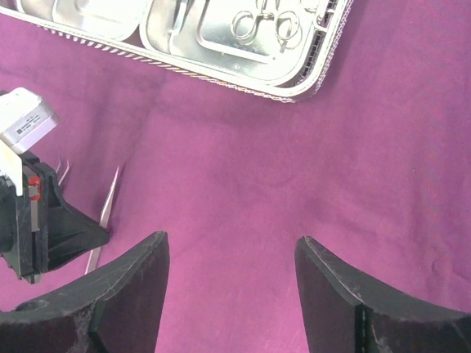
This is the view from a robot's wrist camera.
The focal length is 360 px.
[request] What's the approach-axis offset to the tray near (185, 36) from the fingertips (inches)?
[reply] 10.9 inches more.
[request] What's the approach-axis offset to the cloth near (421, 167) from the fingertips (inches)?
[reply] 5.3 inches more.
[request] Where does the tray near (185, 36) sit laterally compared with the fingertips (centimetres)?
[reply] Close to 5.0 centimetres left.
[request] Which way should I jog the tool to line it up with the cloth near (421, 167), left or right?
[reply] That's right.
